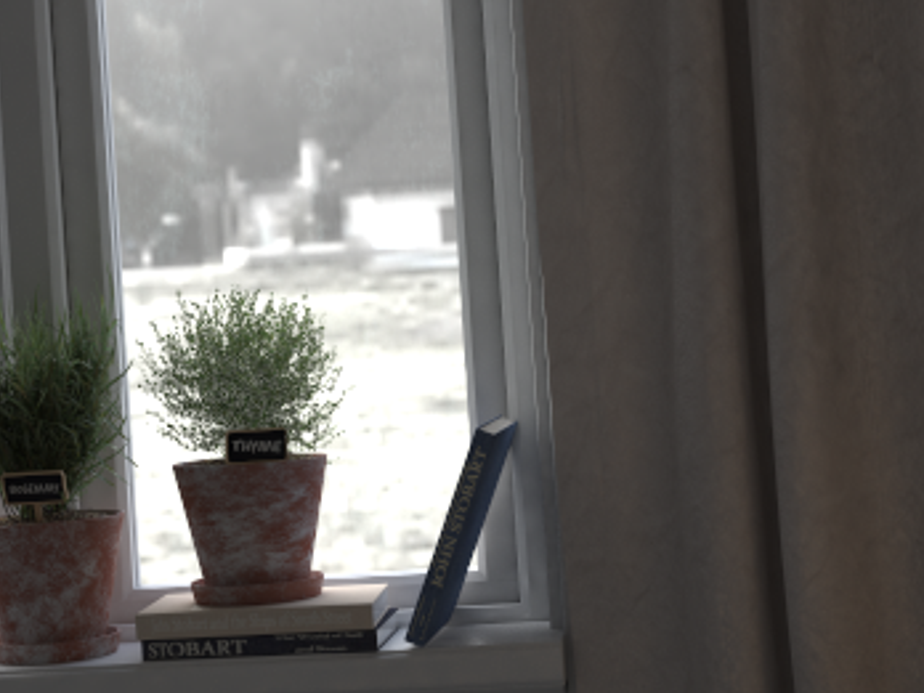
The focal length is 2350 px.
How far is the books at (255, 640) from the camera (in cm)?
235.5
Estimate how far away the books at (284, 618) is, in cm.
235.0
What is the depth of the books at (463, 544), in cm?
233.5
